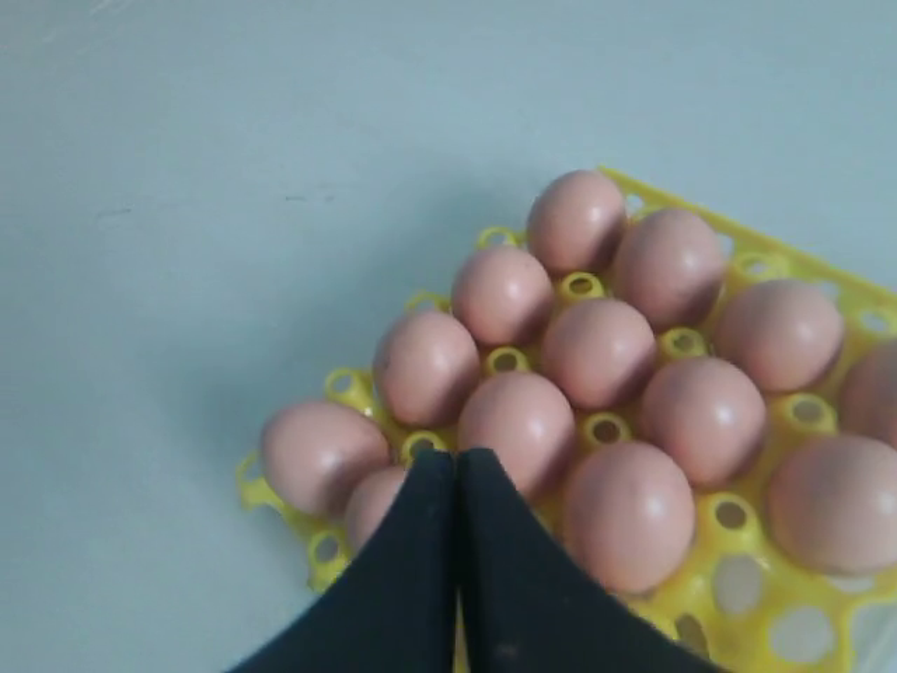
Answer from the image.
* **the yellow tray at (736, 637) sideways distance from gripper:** Right: 0.09 metres
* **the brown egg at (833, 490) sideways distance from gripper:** Right: 0.11 metres
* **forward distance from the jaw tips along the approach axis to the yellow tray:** 0.06 metres
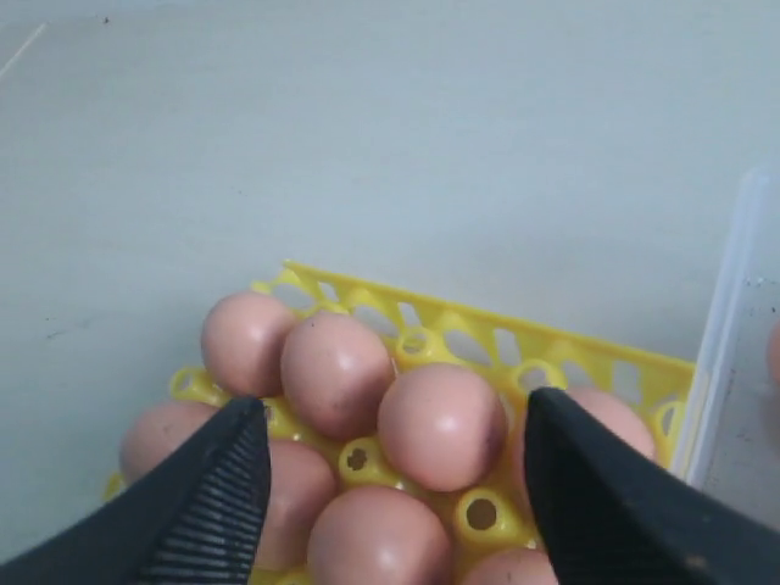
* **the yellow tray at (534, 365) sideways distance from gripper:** Right: 0.05 metres
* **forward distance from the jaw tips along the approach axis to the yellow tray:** 0.09 metres
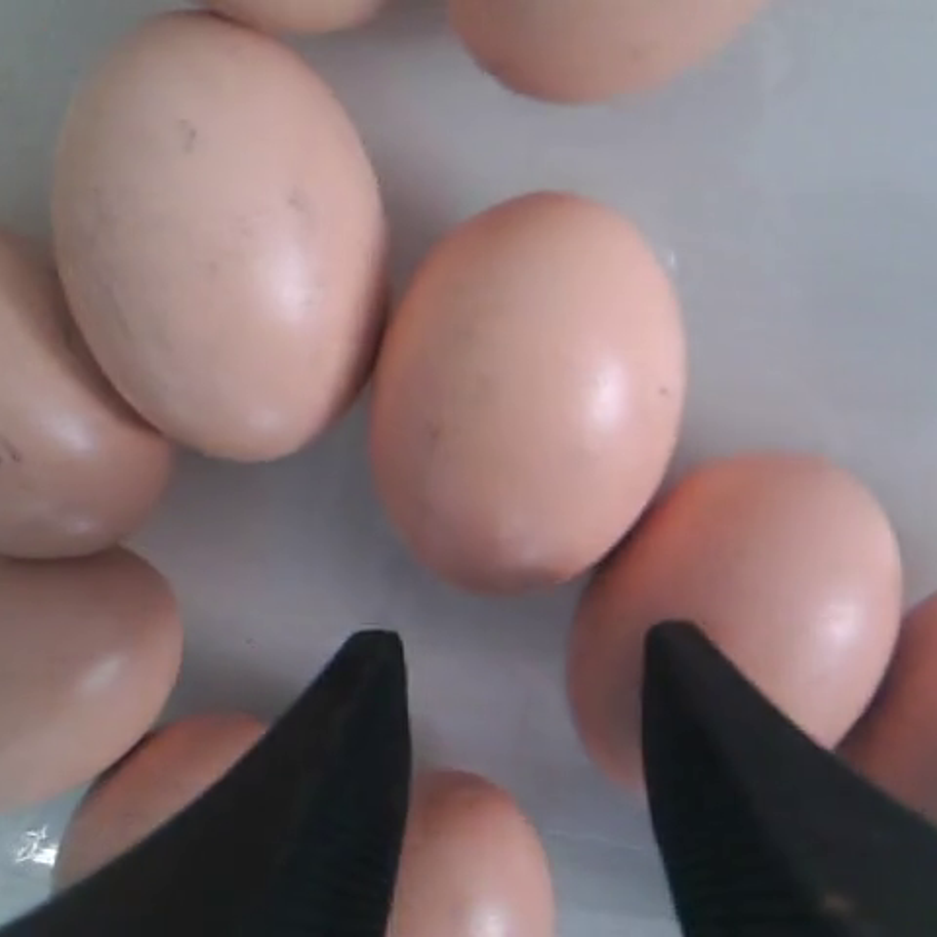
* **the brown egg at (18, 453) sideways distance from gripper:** Left: 0.07 metres
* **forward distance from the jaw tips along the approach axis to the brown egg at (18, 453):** 0.02 metres
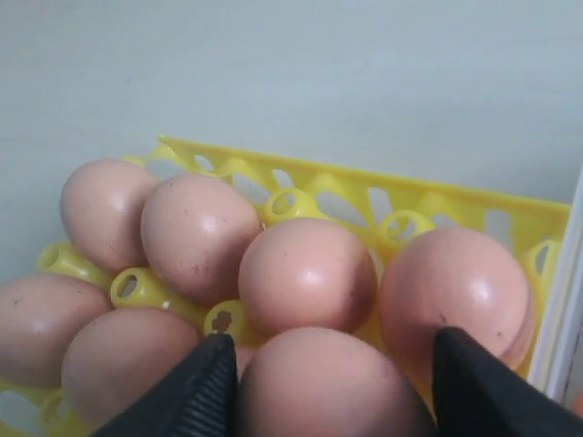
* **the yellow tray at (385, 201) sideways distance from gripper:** Right: 0.02 metres
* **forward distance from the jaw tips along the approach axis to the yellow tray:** 0.10 metres
